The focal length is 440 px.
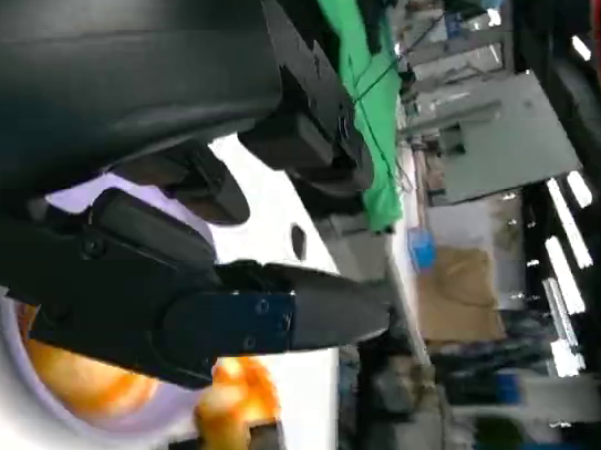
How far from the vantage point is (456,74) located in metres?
5.926

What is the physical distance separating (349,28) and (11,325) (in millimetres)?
806

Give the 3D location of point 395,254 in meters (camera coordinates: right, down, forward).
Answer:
(0.238, 0.075, 1.102)

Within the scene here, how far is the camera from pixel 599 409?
4.683 m

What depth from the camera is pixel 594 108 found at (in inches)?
163.95

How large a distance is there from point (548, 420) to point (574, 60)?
153.35 inches

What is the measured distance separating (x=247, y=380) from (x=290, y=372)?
194 mm

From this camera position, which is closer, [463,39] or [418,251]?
[418,251]

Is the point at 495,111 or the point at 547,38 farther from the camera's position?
the point at 547,38

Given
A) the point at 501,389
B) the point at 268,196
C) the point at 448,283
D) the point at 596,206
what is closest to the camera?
the point at 268,196

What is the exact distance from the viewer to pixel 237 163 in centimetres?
52.4

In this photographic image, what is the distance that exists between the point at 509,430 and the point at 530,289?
173.6 centimetres

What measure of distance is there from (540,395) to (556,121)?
469.7 cm

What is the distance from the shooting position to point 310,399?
1.997ft

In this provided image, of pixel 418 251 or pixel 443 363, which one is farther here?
pixel 443 363

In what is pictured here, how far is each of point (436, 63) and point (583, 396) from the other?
452.4 cm

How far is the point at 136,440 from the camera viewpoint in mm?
263

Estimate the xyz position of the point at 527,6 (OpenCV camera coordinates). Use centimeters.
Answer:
(268.5, -260.8, 518.4)

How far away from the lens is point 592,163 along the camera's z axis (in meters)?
4.117

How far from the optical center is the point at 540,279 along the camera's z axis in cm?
552.3

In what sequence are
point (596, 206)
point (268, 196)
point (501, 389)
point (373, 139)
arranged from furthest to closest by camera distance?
point (501, 389), point (596, 206), point (373, 139), point (268, 196)

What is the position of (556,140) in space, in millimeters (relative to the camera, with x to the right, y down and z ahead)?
(727, -240, 1249)

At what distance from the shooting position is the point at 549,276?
5.321 m
